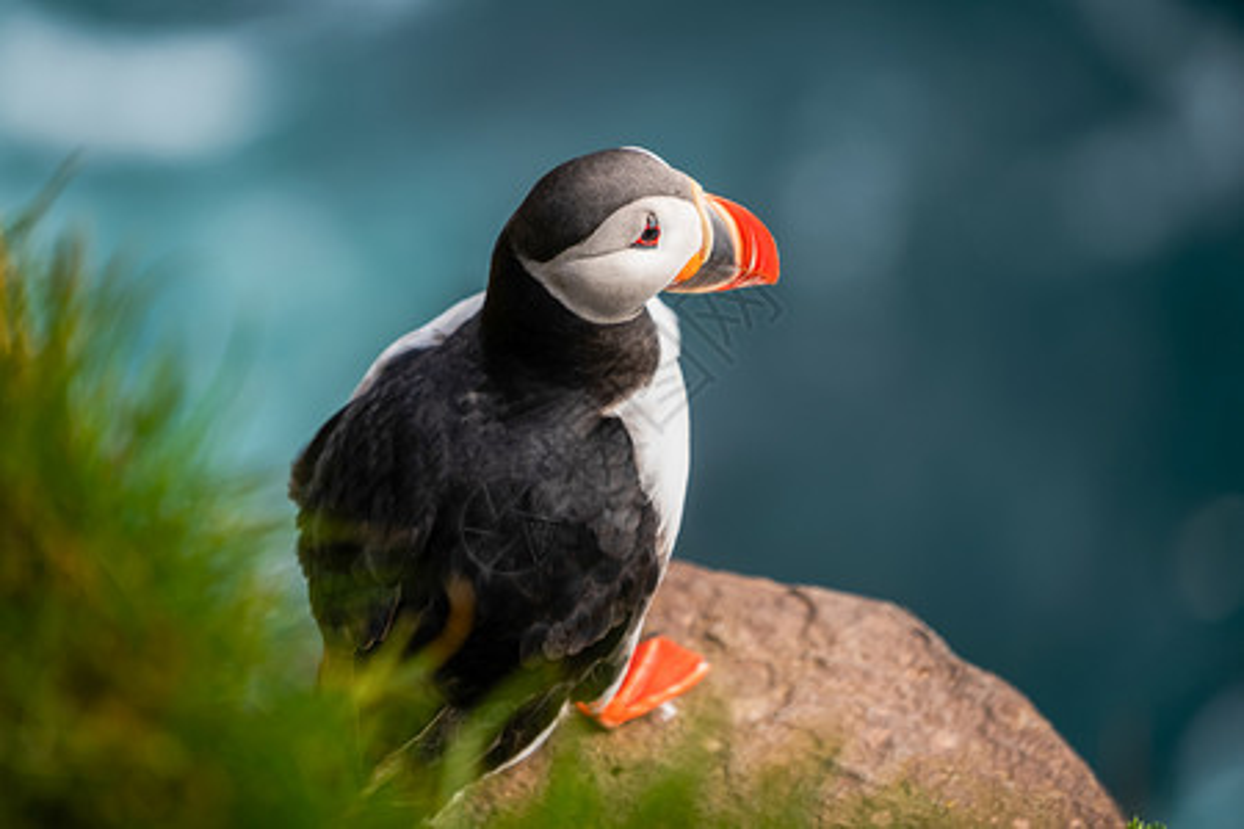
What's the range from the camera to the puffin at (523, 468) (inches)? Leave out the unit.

23.9

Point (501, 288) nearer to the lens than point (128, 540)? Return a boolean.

False

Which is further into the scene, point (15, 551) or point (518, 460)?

point (518, 460)

